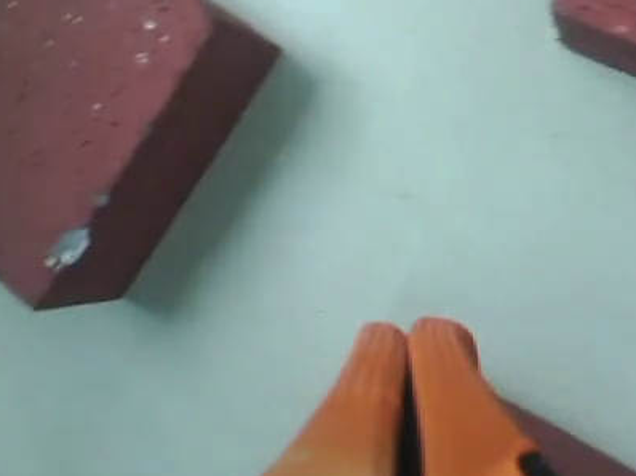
<question>How far apart sideways are the gripper tips and the propped dark-red paver @ [77, 85], and in what direction in inches?</question>
<answer>Left by 4.4 inches</answer>
<question>What is the remaining forward travel for the fingers to reach the propped dark-red paver @ [77, 85] in inches?</question>
<answer>6.3 inches</answer>
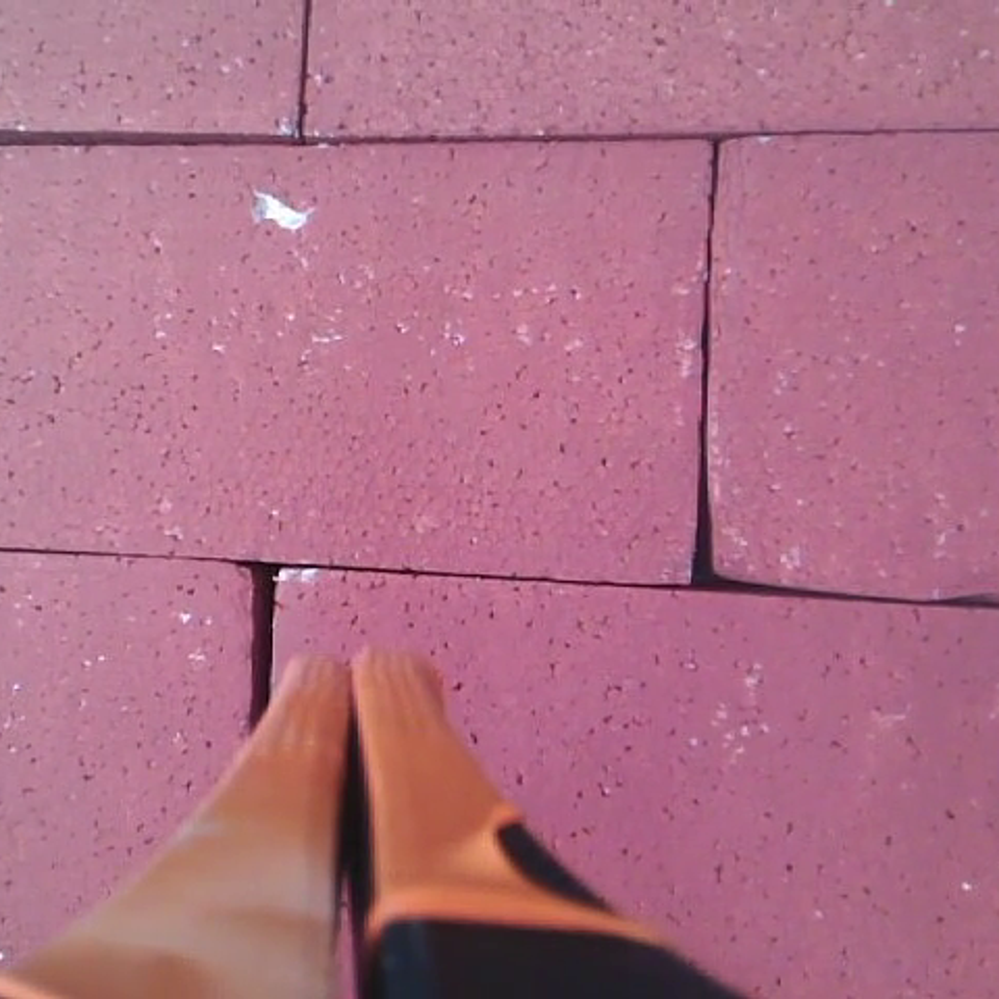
<question>How far apart sideways are the gripper tips and the brick @ [871, 417], and in what direction in inches?</question>
<answer>Right by 5.1 inches</answer>
<question>What is the remaining forward travel for the fingers to reach the brick @ [871, 417] in inches?</question>
<answer>5.7 inches</answer>
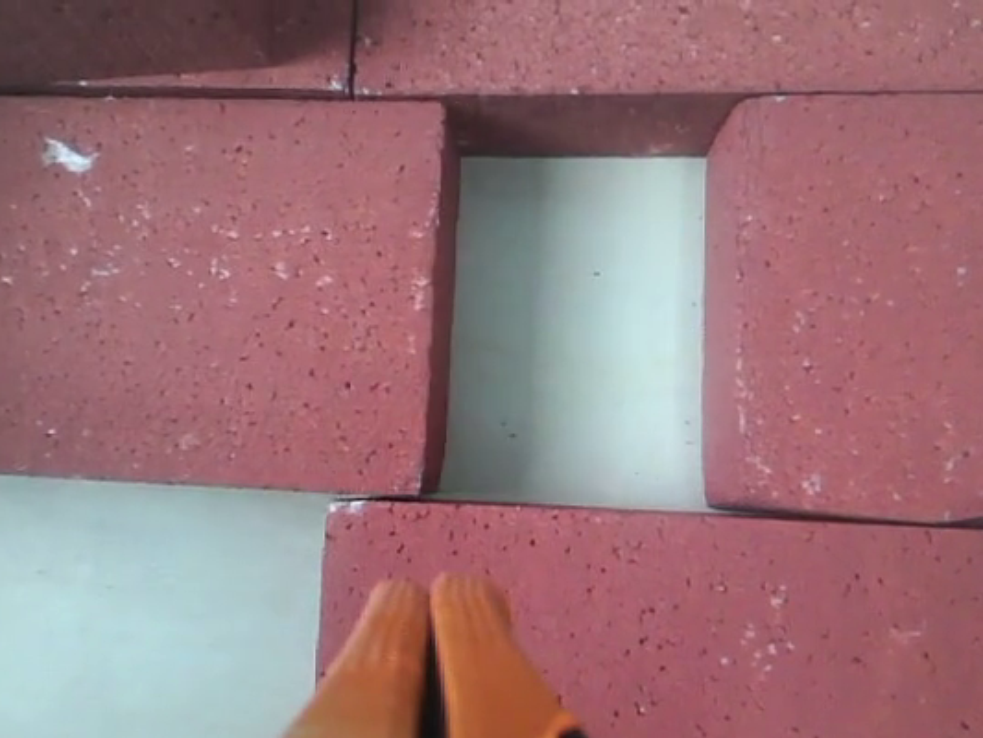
<question>How far apart sideways are the gripper tips and the brick @ [185, 290], and in what direction in inches?</question>
<answer>Left by 2.9 inches</answer>
<question>What is the remaining forward travel for the fingers to reach the brick @ [185, 290] in inches?</question>
<answer>6.6 inches</answer>
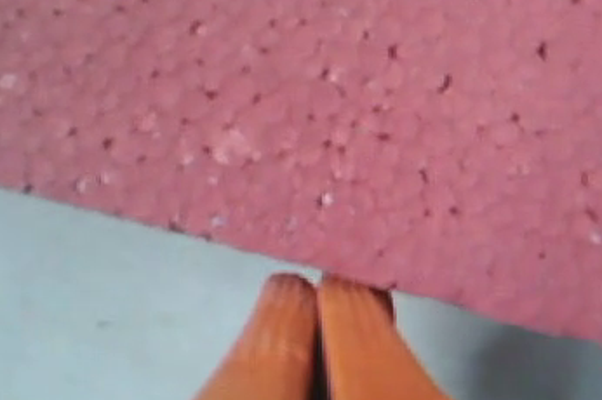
<question>How far apart sideways are the gripper tips and the propped dark-red paver @ [456, 14], and in what direction in inches?</question>
<answer>Right by 0.7 inches</answer>
